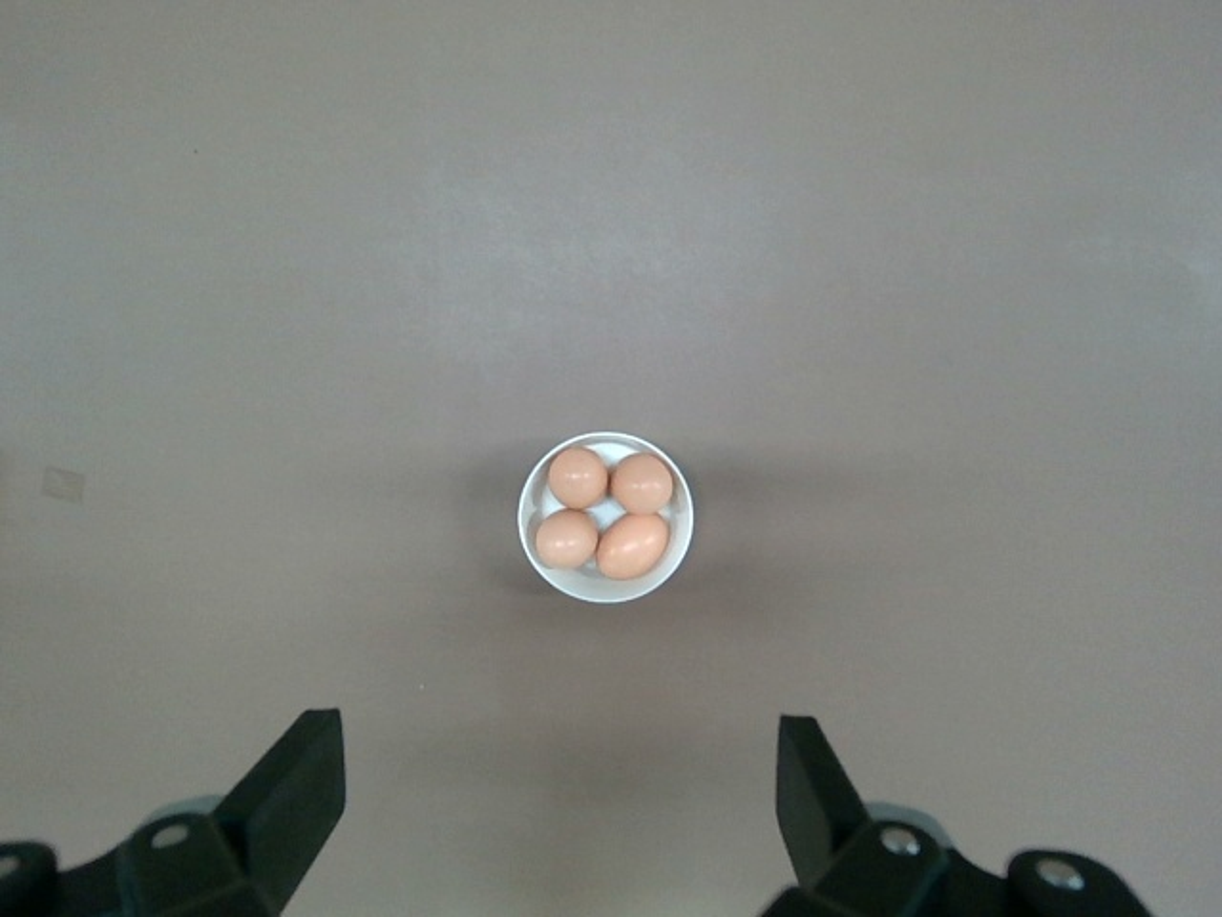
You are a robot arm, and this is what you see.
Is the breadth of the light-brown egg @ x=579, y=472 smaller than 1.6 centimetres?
nope
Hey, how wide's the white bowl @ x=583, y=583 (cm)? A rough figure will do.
12
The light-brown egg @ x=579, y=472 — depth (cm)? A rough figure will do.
50
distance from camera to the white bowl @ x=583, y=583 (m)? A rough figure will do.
0.52
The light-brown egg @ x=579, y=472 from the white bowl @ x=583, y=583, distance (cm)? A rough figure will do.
8
